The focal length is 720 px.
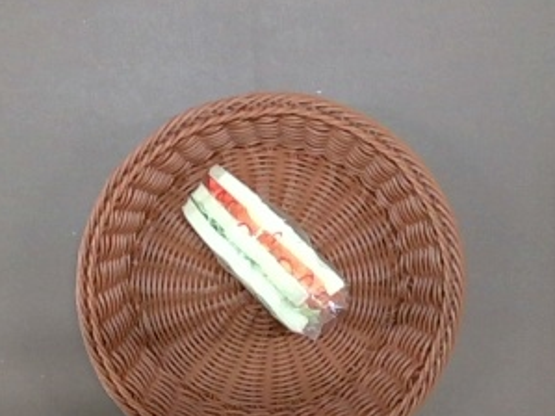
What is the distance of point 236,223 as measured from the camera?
518 millimetres

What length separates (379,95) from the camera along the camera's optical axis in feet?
1.956

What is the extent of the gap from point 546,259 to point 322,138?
21.9 cm

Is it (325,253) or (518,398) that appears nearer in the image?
(325,253)

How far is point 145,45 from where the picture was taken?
0.579 meters

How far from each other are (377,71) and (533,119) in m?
0.133

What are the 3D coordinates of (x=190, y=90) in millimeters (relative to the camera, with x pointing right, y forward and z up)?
(-71, 584, 94)

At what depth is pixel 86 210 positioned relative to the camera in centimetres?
58.1

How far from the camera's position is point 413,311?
0.580m

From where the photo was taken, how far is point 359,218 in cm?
58.7

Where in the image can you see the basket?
(143,350)

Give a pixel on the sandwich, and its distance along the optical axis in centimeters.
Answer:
[260, 249], 49.7 centimeters

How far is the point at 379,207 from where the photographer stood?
1.917 ft

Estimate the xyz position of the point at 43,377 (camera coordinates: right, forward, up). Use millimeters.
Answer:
(-197, 585, -143)

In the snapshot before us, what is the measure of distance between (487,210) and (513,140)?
6.0cm

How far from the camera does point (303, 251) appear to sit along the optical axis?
1.587ft

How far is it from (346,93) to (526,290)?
223 millimetres

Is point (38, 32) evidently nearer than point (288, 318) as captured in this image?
No
